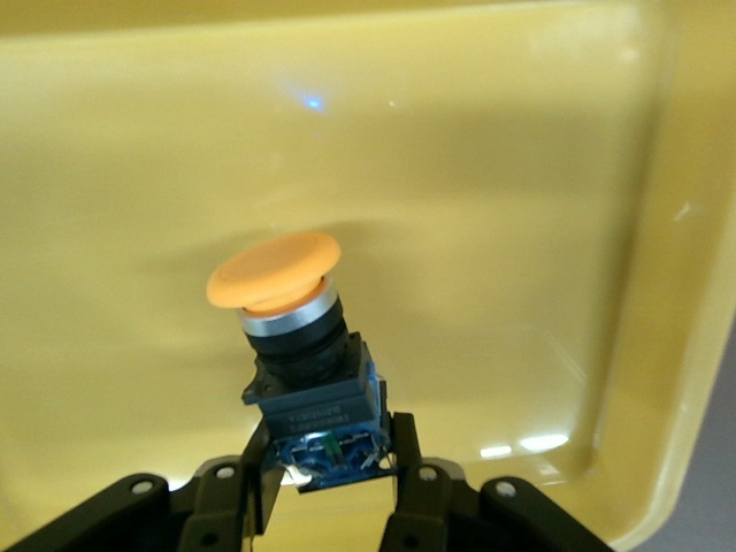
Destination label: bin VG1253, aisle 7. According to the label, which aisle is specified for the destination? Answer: The label specifies aisle 7.
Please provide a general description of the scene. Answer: A black two-fingered gripper is holding a push-button switch with a broad orange cap, a silver collar and a dark body. Behind it is a shallow yellow container with rounded corners, and a grey surface is visible at the lower right.
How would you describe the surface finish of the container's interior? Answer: Smooth and glossy, with bright reflections
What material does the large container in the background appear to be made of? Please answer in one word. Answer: Plastic
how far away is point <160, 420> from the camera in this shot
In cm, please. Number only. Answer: 19.1
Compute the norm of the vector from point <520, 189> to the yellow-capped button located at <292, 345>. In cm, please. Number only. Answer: 10.0
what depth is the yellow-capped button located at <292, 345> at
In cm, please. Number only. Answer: 12.4
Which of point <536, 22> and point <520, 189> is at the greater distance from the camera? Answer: point <520, 189>
